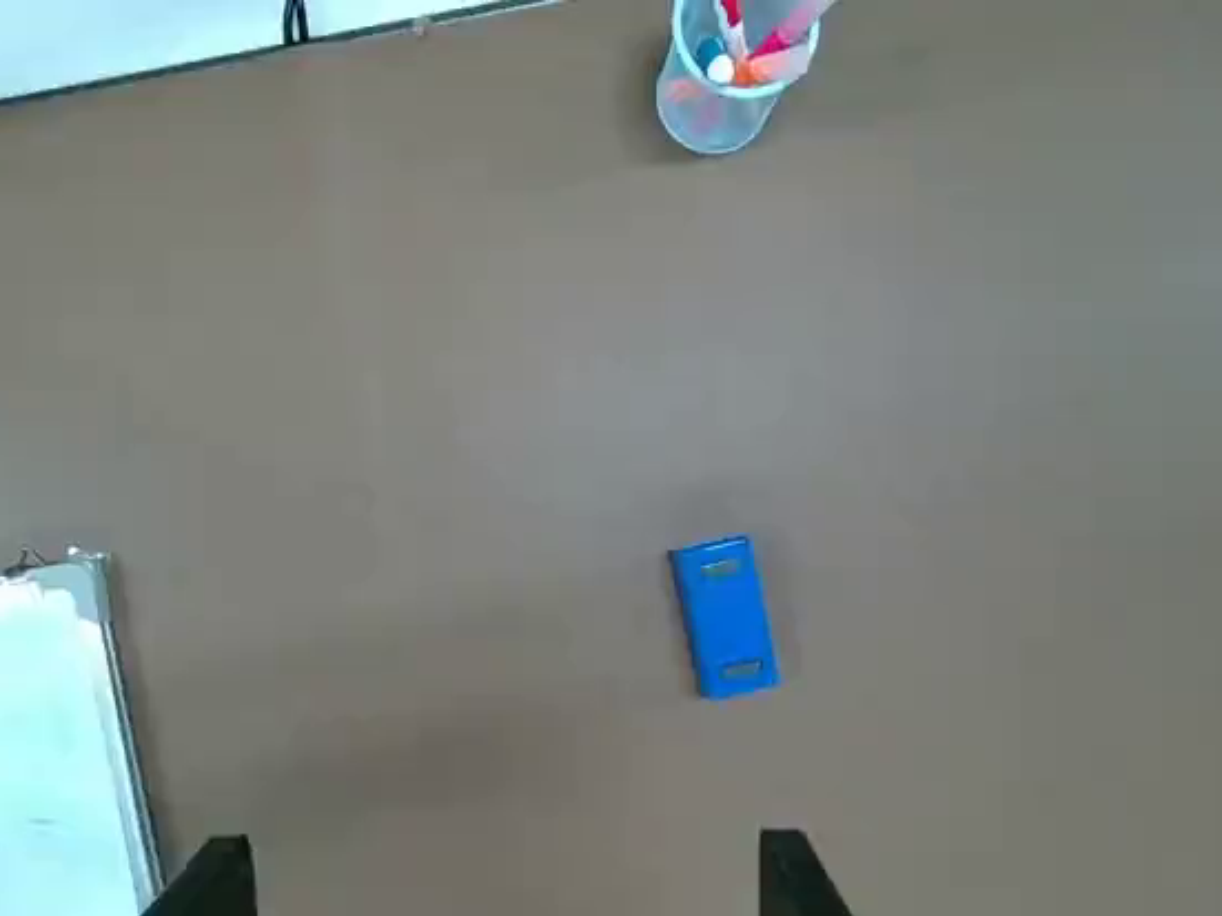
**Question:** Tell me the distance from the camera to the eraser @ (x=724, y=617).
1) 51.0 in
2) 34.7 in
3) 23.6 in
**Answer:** 3)

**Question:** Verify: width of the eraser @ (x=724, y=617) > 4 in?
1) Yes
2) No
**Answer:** 2)

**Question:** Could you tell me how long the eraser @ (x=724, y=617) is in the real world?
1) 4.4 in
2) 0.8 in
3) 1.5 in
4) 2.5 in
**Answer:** 1)

